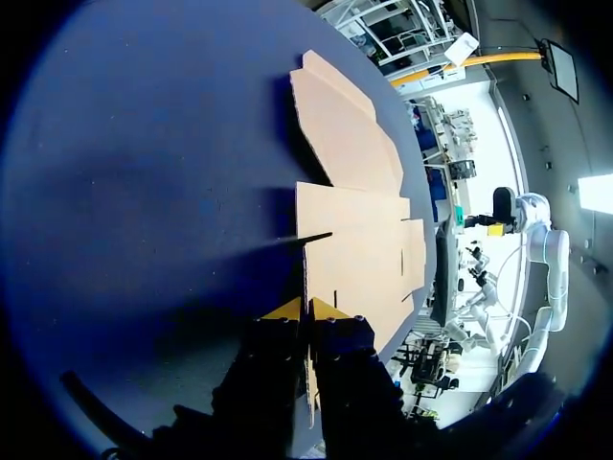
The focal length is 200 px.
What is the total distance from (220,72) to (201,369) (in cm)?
19.6

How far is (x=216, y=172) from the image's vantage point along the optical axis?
0.349ft

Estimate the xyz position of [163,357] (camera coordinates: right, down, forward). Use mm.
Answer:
(-75, 69, 67)

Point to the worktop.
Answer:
(145, 192)

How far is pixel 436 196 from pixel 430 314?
3277 mm

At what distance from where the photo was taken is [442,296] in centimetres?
110.9

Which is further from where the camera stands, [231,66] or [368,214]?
[368,214]

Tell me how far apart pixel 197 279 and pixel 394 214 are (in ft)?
0.803

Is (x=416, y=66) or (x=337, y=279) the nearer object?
(x=337, y=279)

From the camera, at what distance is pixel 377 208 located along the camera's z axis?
0.733 feet

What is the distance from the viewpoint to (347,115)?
0.216 metres

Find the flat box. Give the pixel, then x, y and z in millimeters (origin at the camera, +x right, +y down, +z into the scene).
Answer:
[350,241], at (38, 15, 181)

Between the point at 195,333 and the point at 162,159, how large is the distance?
94mm

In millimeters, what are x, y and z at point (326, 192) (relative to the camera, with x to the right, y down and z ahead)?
(15, -26, 162)

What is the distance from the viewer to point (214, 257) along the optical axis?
3.96 inches

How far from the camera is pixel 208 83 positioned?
10.1 centimetres

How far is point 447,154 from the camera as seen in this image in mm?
3316

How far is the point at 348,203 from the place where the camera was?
181mm
